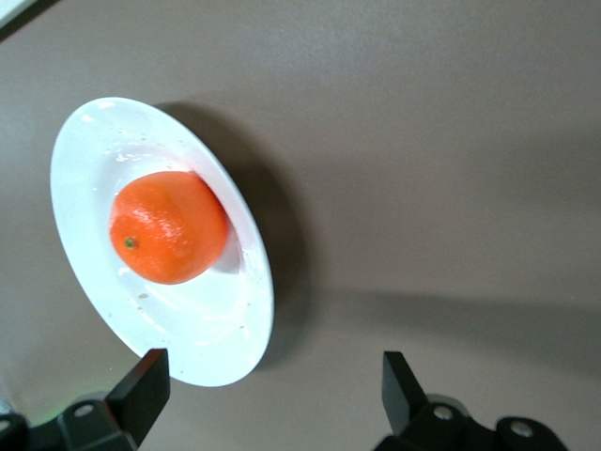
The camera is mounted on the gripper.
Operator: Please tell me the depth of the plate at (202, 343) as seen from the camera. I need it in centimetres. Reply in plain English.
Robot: The distance between the lens and the plate at (202, 343) is 29.8 centimetres.
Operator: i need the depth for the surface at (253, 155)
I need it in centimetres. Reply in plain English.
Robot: The camera sees the surface at (253, 155) at a depth of 23.3 centimetres.
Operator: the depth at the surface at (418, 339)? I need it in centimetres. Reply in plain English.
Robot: The z-distance from the camera to the surface at (418, 339) is 22.0 centimetres.
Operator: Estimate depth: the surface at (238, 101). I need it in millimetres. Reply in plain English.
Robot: The range from the camera to the surface at (238, 101) is 224 millimetres.
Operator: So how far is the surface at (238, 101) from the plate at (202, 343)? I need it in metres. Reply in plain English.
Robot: The distance of the surface at (238, 101) from the plate at (202, 343) is about 0.193 metres.
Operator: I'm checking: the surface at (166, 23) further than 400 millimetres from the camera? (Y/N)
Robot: N
